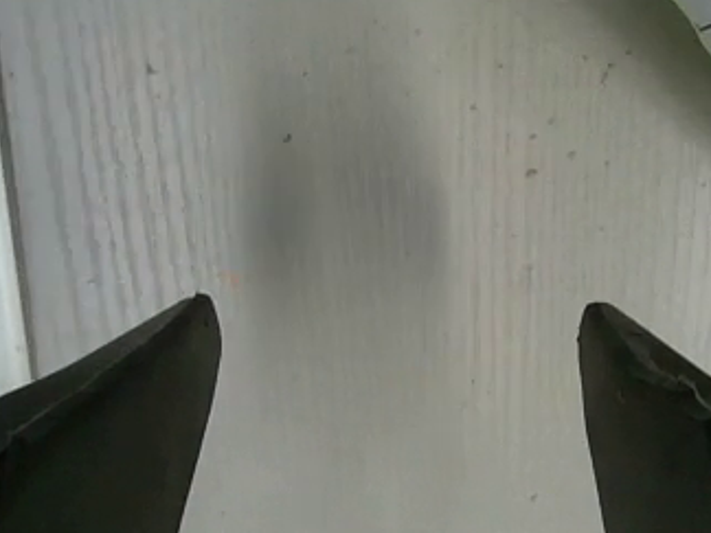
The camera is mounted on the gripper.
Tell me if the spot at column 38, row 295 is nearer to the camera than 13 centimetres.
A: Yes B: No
B
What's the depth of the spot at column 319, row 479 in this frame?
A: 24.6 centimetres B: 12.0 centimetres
A
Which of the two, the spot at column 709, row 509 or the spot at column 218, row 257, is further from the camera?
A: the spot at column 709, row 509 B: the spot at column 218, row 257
B
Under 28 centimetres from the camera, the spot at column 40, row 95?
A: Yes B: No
A
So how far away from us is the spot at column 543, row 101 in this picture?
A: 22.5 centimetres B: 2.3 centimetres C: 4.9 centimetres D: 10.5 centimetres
A
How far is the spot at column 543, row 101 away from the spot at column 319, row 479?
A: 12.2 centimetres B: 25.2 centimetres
A
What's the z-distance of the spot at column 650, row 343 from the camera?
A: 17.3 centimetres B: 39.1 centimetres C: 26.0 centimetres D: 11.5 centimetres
D
